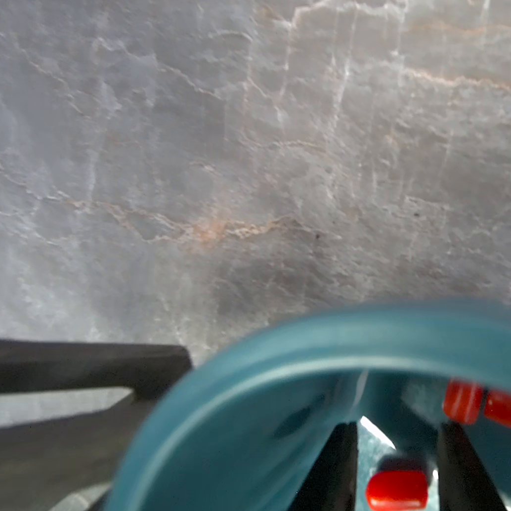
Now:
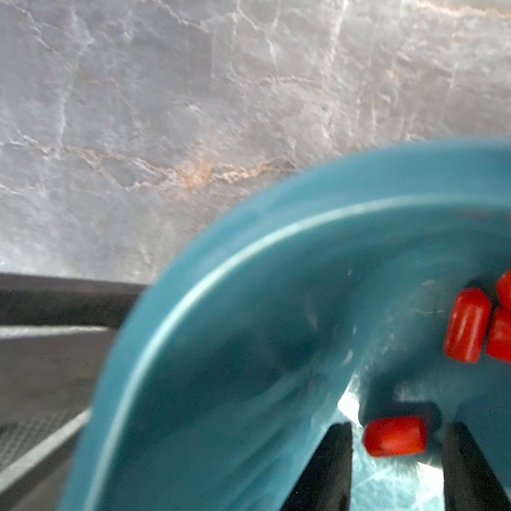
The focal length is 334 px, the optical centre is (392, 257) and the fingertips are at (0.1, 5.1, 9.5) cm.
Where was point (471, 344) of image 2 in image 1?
[468, 408]
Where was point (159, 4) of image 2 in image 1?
[178, 73]
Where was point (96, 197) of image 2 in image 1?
[121, 248]
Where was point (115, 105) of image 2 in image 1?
[138, 164]
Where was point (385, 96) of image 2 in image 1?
[384, 160]
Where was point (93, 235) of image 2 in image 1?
[118, 284]
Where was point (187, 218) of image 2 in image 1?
[202, 270]
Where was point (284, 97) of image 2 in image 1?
[291, 160]
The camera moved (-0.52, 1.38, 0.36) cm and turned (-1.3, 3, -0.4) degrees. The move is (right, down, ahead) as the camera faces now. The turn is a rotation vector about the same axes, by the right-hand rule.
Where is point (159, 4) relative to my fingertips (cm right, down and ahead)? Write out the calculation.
Match in image 1: (178, 73)
Lens distortion: small
Corrected for the turn = (178, 73) rotated by (1.3, -3, 0.4) degrees = (151, 54)
Shift in y = 54 − 4 = 50 px
Pixels from centre = 54 − 257 = -203 px
Depth = (focal length × move down − pixels from centre × move ahead) ÷ shift = (334 × 1.38 − (-203) × 0.36) ÷ 50 = (460.92 − (-73.08)) ÷ 50 = 534 ÷ 50 = 10.7 cm
Right of the camera ≈ -7.5 cm
Down from the camera ≈ -7.6 cm
Offset = (right, down, depth) − fingertips = (-7.5, -7.6, 10.7) − (0.1, 5.1, 9.5) = (-7.6, -12.7, 1.2) cm
Between the fingers? no
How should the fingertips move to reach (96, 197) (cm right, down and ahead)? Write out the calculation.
Match in image 1: (121, 248)
Lens distortion: small, but non-square pixels can throw off triangulation
Estimated depth ≈ 12.5 cm
Right of the camera ≈ -11.2 cm
Down from the camera ≈ -2.1 cm
Offset = (right, down, depth) − fingertips = (-11.2, -2.1, 12.5) − (0.1, 5.1, 9.5) = (-11.3, -7.2, 3.0) cm
Between the fingers? no
